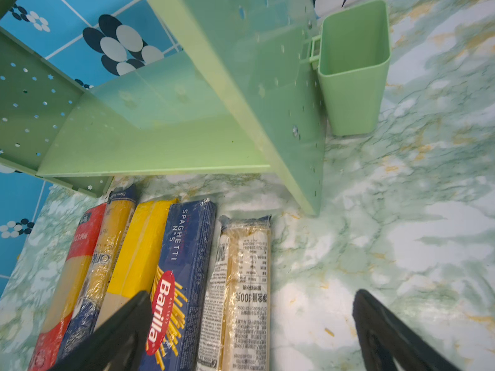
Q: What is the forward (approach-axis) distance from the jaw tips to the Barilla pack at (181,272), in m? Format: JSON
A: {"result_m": 0.130}
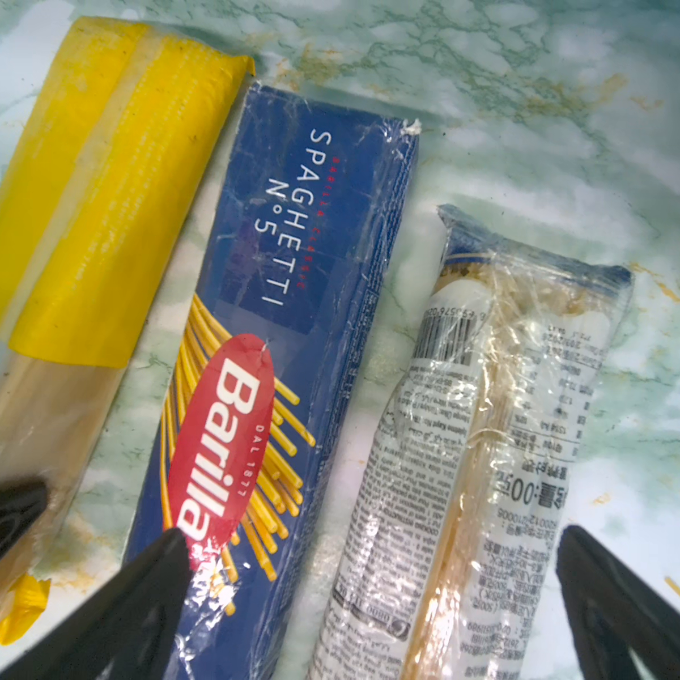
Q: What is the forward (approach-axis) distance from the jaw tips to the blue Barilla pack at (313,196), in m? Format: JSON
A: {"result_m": 0.095}
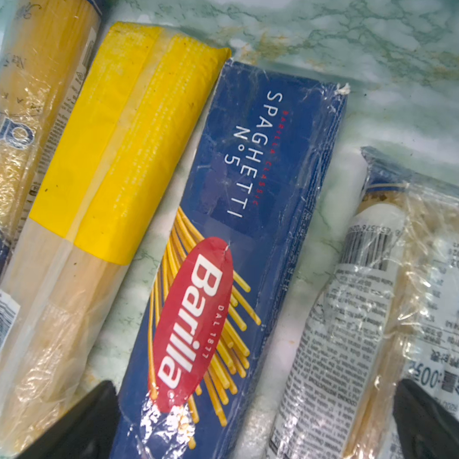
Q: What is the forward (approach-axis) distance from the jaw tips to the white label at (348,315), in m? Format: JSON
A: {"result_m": 0.045}
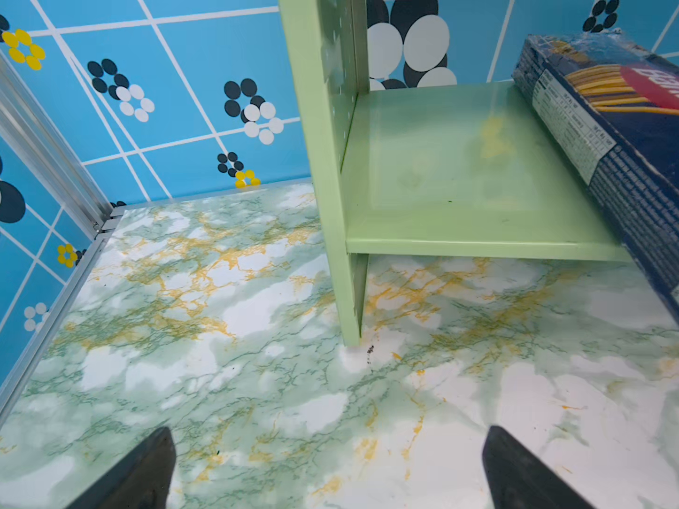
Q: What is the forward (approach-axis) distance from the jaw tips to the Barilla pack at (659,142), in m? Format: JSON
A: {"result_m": 0.085}
